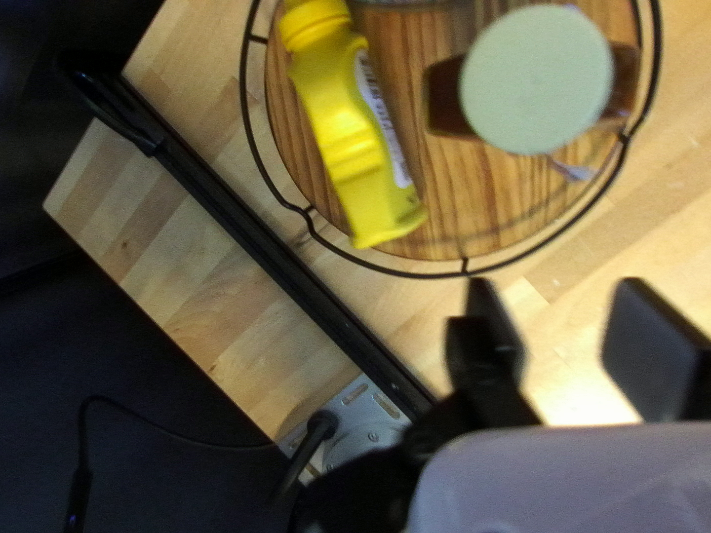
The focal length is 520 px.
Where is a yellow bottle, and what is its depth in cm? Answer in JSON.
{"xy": [351, 133], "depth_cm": 27.7}
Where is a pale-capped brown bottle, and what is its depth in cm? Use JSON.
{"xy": [536, 80], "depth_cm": 12.8}
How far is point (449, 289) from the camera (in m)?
0.389
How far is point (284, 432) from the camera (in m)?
0.478
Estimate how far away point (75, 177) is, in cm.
45.6
